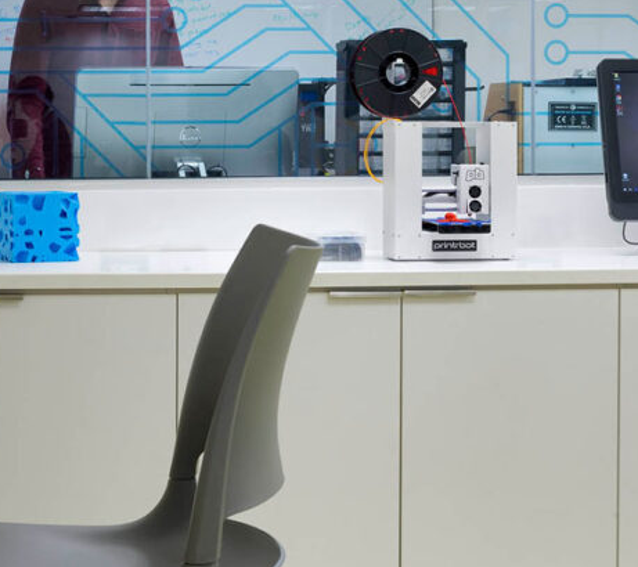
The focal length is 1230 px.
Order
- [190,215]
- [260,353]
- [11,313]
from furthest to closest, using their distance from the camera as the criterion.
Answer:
[190,215] → [11,313] → [260,353]

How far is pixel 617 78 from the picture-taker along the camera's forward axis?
3261 millimetres

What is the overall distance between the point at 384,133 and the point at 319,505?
92 centimetres

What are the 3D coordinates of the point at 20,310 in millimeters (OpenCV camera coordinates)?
(-656, 61, 2671)

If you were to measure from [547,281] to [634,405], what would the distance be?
360 millimetres

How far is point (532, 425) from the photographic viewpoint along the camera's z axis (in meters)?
2.94

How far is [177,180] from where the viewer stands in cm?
337

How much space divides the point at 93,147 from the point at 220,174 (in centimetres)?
36

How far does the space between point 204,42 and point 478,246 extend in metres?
0.97

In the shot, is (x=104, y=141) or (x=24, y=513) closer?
(x=24, y=513)

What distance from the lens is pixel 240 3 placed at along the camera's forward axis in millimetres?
3385

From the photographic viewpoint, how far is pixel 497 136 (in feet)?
10.2

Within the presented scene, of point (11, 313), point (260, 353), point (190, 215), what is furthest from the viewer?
point (190, 215)

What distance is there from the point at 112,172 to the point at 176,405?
0.86 m

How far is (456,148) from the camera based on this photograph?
3.47 m

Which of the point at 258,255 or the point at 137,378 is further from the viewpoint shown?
the point at 137,378

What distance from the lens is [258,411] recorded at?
5.52 feet

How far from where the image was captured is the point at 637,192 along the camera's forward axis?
3253mm

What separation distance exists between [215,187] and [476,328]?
88cm

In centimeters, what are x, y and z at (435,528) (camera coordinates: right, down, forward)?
(26, 55, 291)

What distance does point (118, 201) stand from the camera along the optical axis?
329 centimetres

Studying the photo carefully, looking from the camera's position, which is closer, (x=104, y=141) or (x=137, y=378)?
(x=137, y=378)

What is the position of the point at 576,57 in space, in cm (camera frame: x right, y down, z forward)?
(74, -65, 362)
